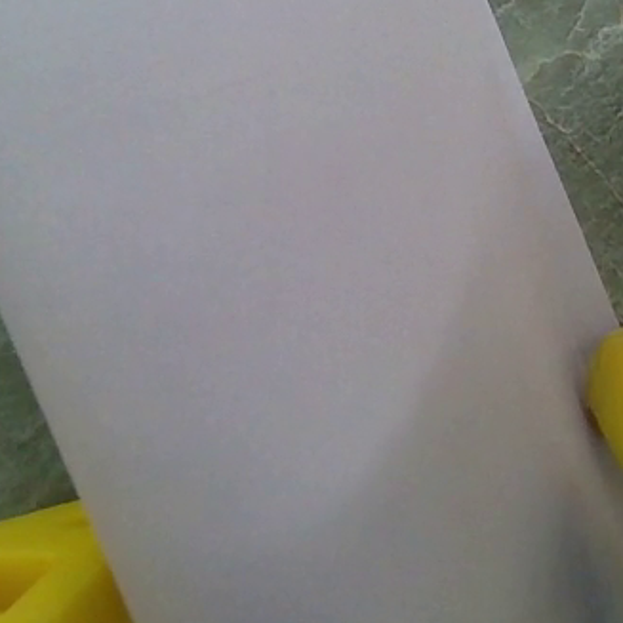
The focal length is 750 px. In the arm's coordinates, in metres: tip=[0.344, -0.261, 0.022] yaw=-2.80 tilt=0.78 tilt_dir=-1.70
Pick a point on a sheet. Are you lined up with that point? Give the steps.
Sheet: pixel (286, 242)
Going straight down, the gripper lands at: (417, 500)
Gap right in the picture ~ -0.024 m
Gap up in the picture ~ 0.026 m
Picture right, in the arm's axes = (cos(yaw), sin(yaw)) = (cos(-2.80), sin(-2.80)) = (-0.942, -0.335)
Picture up, in the arm's axes = (-sin(yaw), cos(yaw)) = (0.335, -0.942)
Move = gap right * picture right + gap up * picture up = -0.024 * (-0.942, -0.335) + 0.026 * (0.335, -0.942) = (0.031, -0.016) m
Target = tip + move = (0.344, -0.261) + (0.031, -0.016) = (0.375, -0.277) m
Distance to move = sqrt(0.031**2 + (-0.016)**2) = 0.035 m
Lined up (within 0.02 m)? 0.035 >= 0.02, so no
